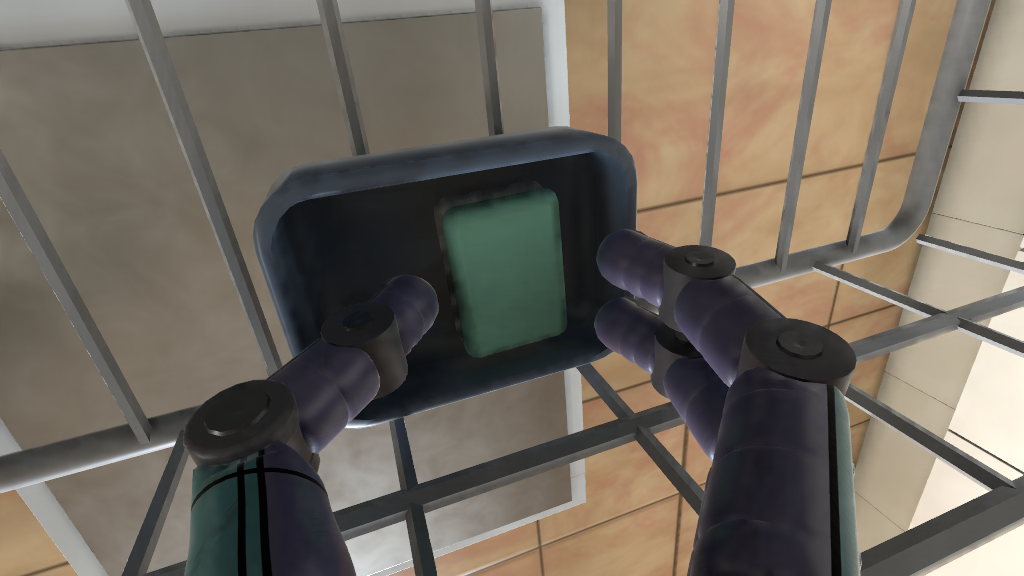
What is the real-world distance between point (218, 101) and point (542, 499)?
24.21 inches

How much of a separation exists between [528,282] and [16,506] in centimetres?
87.6

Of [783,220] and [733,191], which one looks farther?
[733,191]

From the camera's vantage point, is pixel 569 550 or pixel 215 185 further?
pixel 569 550

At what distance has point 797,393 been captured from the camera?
5.0 cm

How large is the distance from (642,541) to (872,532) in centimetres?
69.6

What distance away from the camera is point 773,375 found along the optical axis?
0.054 m

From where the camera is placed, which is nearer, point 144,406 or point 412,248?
point 412,248

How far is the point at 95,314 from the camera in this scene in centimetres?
42.4

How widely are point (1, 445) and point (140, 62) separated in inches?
14.62

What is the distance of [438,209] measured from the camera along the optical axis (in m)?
0.097

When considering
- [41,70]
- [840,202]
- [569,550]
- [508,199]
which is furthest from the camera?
[569,550]

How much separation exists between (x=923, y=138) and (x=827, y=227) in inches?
34.79

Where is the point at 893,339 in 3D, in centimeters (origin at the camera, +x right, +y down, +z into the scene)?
(9.2, 1.2, 11.7)

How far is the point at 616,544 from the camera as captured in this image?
108.8cm

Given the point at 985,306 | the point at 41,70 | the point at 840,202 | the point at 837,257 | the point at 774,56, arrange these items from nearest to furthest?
the point at 985,306 < the point at 837,257 < the point at 41,70 < the point at 774,56 < the point at 840,202

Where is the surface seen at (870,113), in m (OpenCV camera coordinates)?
(0.618, -0.301, 0.838)

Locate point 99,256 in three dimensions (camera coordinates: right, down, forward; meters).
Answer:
(-0.347, -0.027, 0.409)

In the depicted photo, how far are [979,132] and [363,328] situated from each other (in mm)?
1233

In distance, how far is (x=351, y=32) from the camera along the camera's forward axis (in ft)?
1.337

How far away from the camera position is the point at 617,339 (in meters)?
0.092

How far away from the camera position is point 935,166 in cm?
16.0

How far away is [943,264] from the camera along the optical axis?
0.996 m
